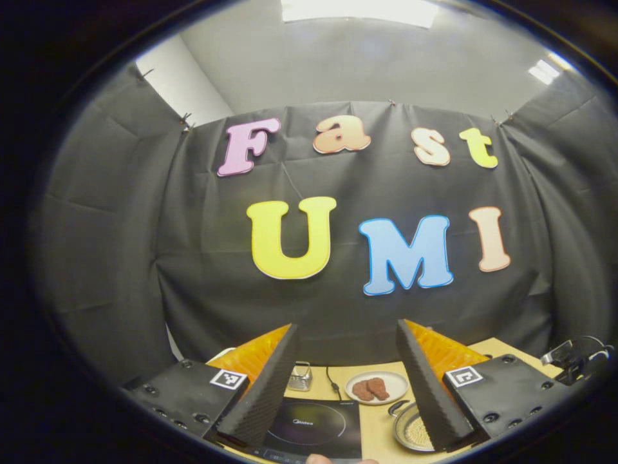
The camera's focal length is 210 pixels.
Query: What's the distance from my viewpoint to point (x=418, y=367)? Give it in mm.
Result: Point (x=418, y=367) sits about 74 mm away.
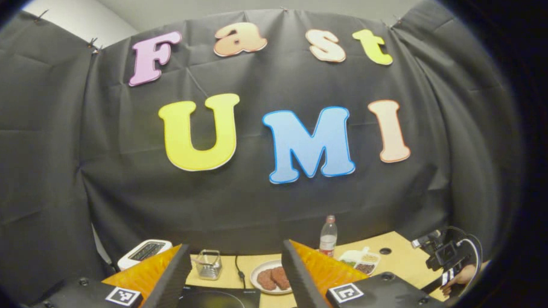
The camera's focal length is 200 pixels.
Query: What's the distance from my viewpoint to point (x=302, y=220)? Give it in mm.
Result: Point (x=302, y=220) sits about 793 mm away.
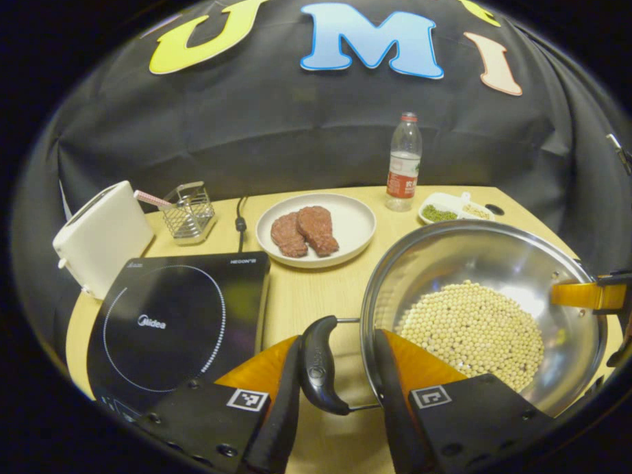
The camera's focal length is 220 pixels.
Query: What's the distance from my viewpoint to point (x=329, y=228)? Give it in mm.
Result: Point (x=329, y=228) sits about 399 mm away.
